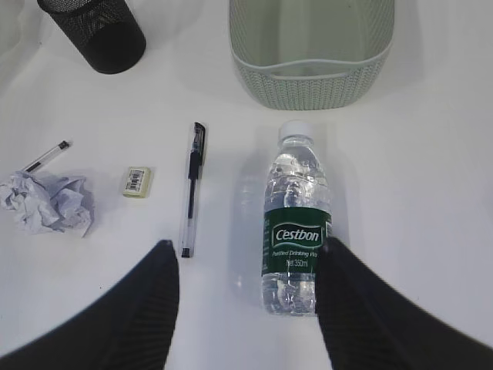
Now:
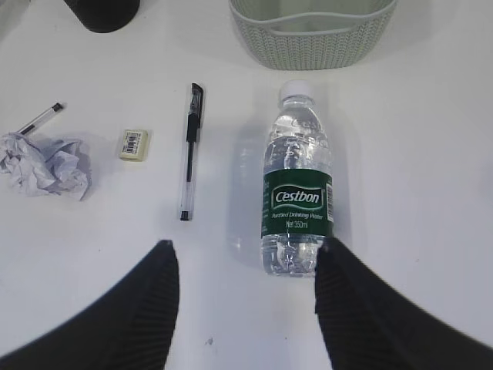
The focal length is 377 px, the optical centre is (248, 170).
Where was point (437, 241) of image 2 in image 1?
[437, 279]
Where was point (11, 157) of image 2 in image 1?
[16, 194]
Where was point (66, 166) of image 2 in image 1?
[71, 204]
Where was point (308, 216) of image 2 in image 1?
[308, 254]
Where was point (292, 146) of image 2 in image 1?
[291, 184]
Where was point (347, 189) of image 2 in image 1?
[347, 226]
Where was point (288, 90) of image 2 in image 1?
[287, 130]
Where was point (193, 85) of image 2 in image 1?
[196, 124]
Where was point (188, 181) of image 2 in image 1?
[189, 218]
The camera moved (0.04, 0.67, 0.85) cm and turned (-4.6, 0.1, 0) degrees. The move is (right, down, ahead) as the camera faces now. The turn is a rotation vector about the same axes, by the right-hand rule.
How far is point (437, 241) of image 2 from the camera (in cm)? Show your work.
Match in image 1: (437, 279)
Lens distortion: small
With the camera's turn undone = (437, 279) rotated by (4.6, -0.1, 0) degrees = (432, 247)
Parallax in y = 247 − 241 = 6 px, too small to triangulate
Estimated depth ≈ 32.9 cm
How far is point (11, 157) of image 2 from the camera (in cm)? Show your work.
Match in image 1: (16, 194)
Lens distortion: small
With the camera's turn undone = (16, 194) rotated by (4.6, -0.1, 0) degrees = (16, 164)
Parallax in y = 164 − 157 = 7 px, too small to triangulate
Estimated depth ≈ 39.5 cm
